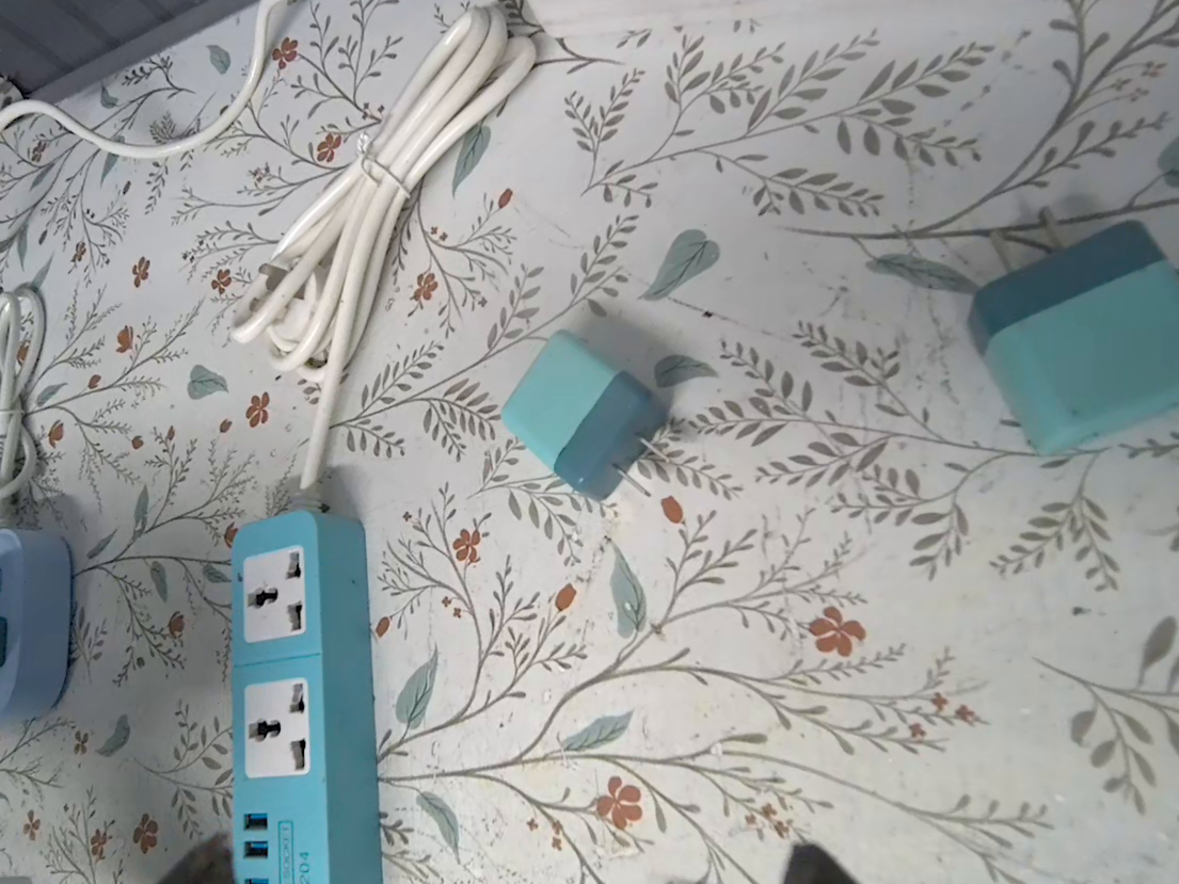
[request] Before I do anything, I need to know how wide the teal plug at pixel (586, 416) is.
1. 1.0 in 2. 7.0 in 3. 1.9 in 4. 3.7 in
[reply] 3
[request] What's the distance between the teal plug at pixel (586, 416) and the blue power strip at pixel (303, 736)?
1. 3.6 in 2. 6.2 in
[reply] 2
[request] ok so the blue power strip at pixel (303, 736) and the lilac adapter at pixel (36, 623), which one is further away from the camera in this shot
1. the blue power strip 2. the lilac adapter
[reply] 2
